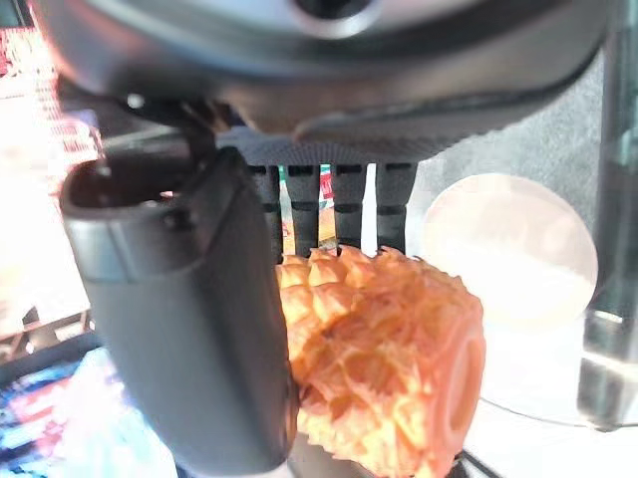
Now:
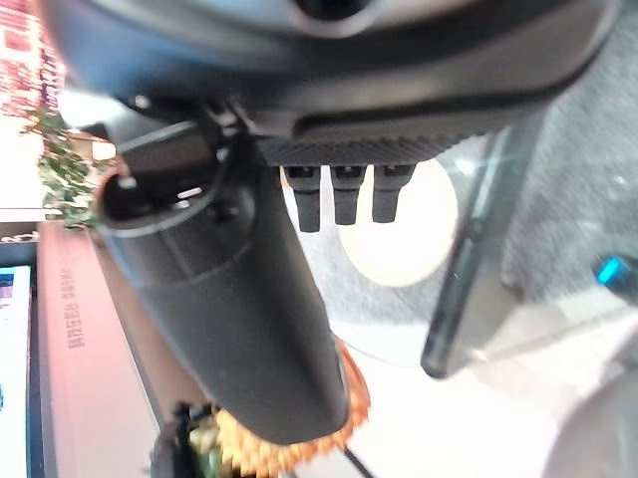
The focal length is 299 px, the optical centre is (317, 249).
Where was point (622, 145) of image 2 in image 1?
out of view
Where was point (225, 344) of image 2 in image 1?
on the gripper
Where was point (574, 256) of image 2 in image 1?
out of view
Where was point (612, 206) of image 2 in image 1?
out of view
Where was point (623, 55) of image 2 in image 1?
out of view
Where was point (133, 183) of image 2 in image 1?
on the gripper
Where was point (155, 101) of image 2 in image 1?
on the gripper
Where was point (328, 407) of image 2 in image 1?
on the gripper
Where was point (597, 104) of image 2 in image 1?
out of view
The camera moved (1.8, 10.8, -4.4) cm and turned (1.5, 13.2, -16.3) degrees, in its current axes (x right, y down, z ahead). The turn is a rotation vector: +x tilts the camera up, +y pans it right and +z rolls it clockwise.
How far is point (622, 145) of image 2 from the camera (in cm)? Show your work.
Same point in image 1: out of view, so can't triangulate
Depth by eye ~ 24.0 cm
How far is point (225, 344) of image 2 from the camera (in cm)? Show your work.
Same point in image 1: it moves with the camera, so can't triangulate
Depth by eye ~ 6.0 cm
